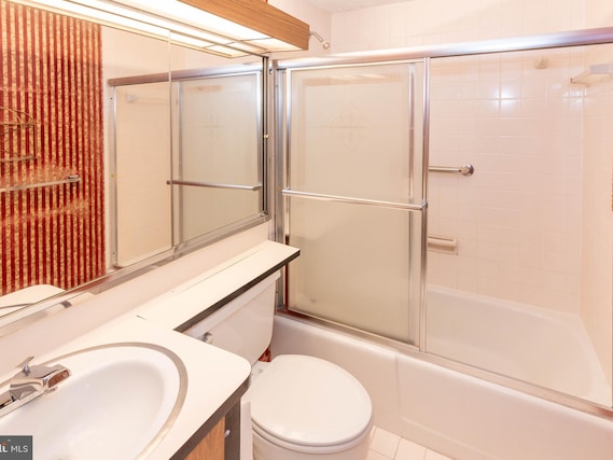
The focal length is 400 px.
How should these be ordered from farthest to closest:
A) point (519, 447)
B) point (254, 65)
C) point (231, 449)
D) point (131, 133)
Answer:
1. point (254, 65)
2. point (519, 447)
3. point (131, 133)
4. point (231, 449)

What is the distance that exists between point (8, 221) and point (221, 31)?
1034mm

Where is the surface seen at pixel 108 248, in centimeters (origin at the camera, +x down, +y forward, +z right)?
(6, 120, -60)

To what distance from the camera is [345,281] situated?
205 cm

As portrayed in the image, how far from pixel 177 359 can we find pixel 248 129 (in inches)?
49.6

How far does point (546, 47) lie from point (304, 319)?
1592 millimetres

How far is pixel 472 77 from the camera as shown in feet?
8.06

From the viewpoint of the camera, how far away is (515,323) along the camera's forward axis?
7.89 ft

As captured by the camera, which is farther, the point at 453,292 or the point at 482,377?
the point at 453,292

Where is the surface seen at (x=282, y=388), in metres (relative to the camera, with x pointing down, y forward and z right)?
(0.59, 1.48, -0.09)

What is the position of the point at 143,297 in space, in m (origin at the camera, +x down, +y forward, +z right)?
(0.22, 1.30, -0.54)

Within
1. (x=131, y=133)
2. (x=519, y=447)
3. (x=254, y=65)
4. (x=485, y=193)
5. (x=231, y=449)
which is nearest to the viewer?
(x=231, y=449)

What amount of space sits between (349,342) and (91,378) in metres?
1.26

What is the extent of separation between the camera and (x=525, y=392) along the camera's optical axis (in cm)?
158

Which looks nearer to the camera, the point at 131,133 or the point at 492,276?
the point at 131,133

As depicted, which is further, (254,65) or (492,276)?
(492,276)

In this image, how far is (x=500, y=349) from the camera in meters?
2.37

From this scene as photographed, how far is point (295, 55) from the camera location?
7.62 feet

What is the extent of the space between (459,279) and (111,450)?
2.34 metres

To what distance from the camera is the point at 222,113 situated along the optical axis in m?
1.82

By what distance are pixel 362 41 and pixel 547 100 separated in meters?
1.24

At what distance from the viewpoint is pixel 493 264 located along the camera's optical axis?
2.55 meters

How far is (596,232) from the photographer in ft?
6.16
